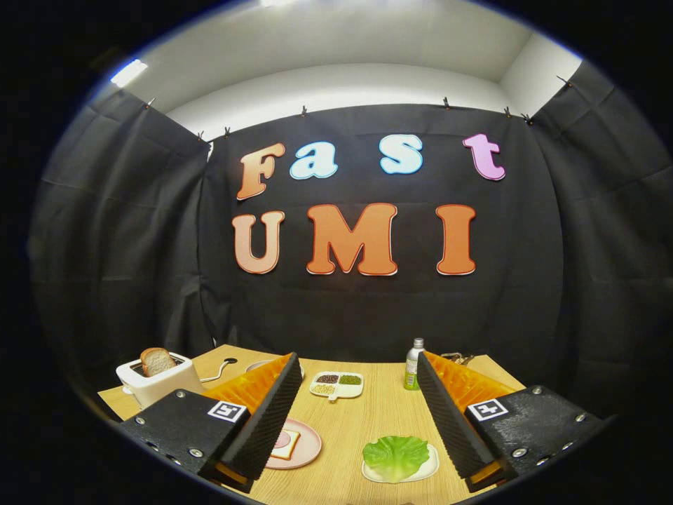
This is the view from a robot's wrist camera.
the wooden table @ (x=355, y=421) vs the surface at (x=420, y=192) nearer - the wooden table @ (x=355, y=421)
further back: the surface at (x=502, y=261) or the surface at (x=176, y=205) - the surface at (x=176, y=205)
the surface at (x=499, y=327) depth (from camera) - 72.8 cm
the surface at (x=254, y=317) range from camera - 104.7 cm
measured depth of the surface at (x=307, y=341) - 94.6 cm
